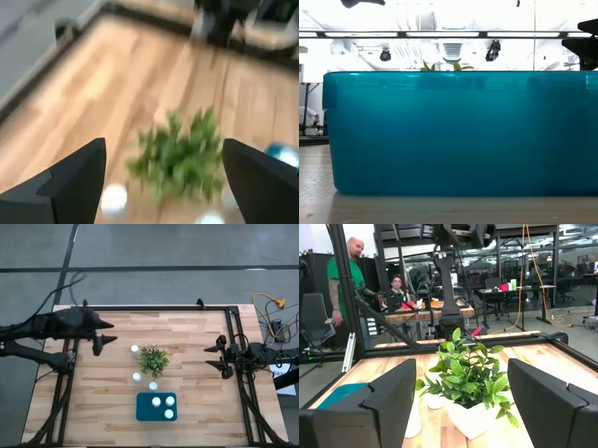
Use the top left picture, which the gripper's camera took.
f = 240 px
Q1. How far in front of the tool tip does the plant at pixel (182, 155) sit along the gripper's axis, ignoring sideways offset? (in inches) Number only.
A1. 8.2

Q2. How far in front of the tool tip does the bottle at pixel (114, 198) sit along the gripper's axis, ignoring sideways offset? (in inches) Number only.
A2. 7.3

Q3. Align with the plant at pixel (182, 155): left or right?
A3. right

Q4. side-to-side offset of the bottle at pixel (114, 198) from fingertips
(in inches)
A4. left 2.1

